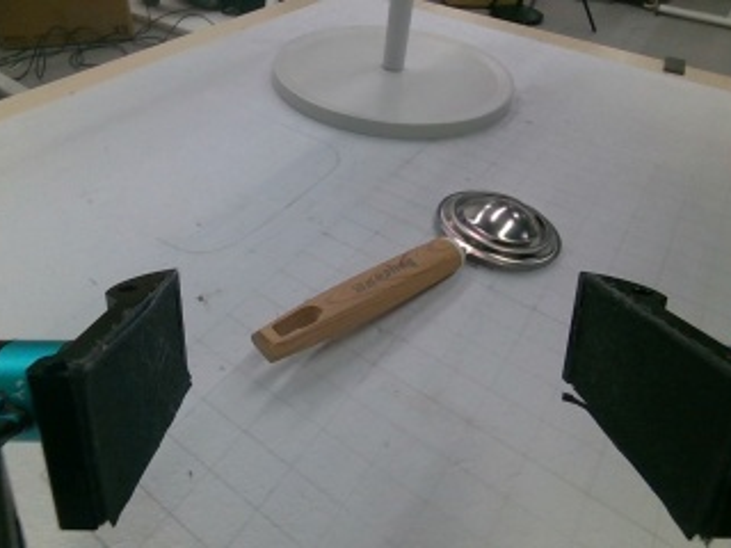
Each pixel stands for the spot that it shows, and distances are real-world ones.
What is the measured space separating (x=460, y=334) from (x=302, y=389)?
0.267ft

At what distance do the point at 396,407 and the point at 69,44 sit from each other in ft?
7.654

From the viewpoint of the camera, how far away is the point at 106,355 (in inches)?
2.63

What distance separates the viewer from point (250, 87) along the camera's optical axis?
412 millimetres

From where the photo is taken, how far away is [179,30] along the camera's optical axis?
2.046 m

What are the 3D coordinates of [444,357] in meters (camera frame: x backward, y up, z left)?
(-0.232, -0.038, -0.036)

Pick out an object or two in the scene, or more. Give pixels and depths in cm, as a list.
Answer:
- scoop [391,284]: 23.3 cm

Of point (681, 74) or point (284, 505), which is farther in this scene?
point (681, 74)

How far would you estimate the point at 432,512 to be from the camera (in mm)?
181

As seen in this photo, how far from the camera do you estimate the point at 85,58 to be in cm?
184.0

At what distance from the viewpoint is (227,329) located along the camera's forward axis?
0.230 meters

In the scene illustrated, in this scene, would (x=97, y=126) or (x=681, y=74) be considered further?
(x=681, y=74)

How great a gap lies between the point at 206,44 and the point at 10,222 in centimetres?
28.5

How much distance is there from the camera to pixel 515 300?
0.864 feet

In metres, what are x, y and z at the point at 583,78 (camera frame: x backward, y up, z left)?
(-0.488, 0.186, -0.207)

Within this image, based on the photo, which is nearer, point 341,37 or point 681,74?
point 341,37

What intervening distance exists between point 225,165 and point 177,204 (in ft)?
0.165

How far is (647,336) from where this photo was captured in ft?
0.268
